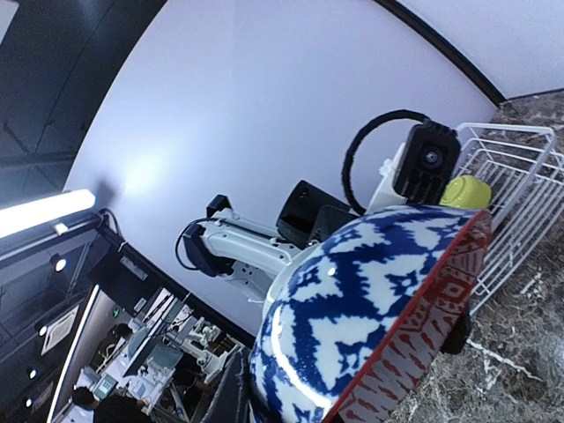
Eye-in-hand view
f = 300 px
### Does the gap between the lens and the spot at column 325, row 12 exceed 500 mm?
yes

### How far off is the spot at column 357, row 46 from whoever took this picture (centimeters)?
Close to 67.7 cm.

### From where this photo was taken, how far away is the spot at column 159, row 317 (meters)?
Approximately 0.932 m.

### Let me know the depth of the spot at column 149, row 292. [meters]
I'd say 0.933 m.

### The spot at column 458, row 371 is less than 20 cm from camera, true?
no

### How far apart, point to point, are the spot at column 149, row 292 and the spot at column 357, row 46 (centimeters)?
Just about 97.4 cm.

